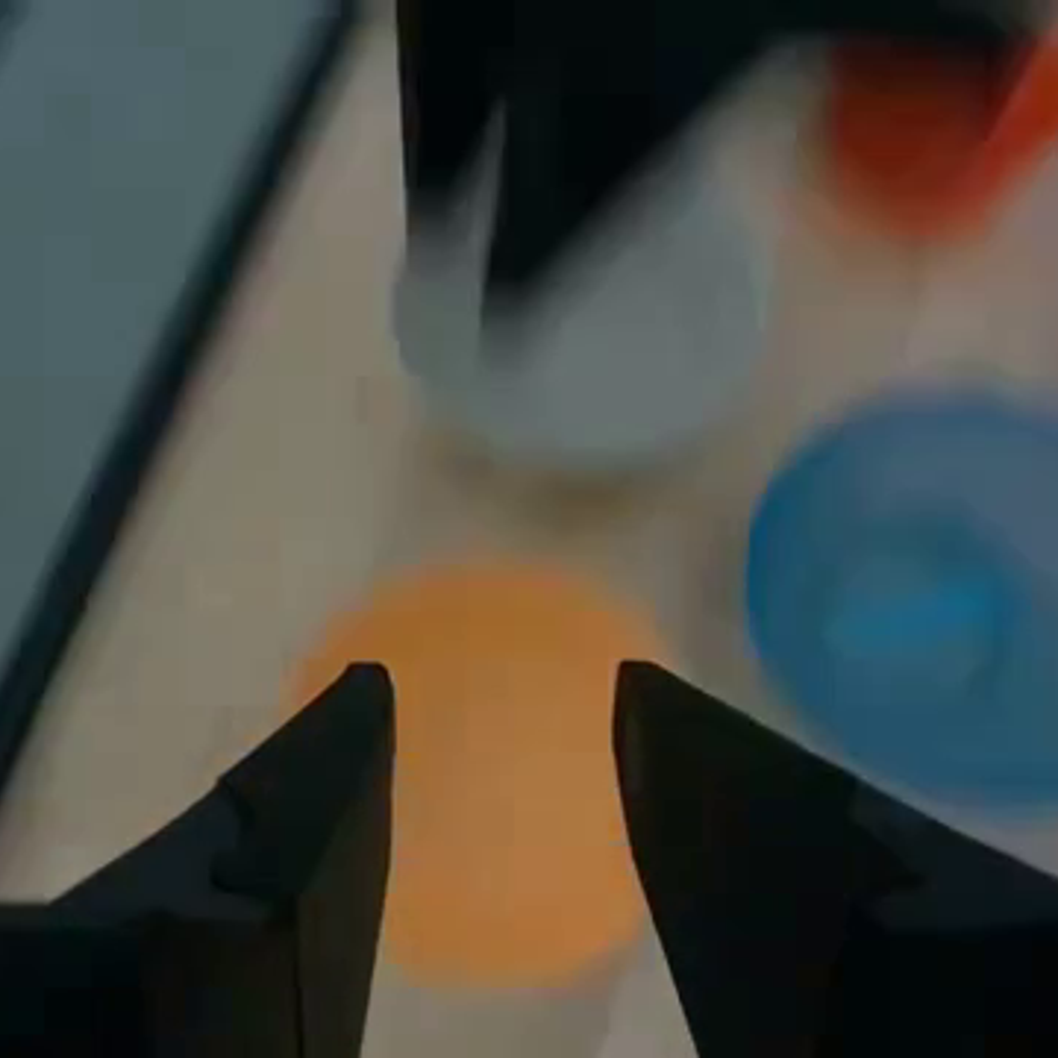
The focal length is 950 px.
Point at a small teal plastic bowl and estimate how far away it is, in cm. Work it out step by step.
Pixel: (980, 601)
Opposite edges: (947, 794), (1013, 400)
Apparent size = sqrt((1013 - 947)**2 + (794 - 400)**2) = 399 px
Real size ~ 17.5 cm
Depth = focal length * real size / apparent size = 950 * 17.5 / 399 = 41.7 cm
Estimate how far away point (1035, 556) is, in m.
0.420
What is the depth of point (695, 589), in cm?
44.8
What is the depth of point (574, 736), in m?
0.429
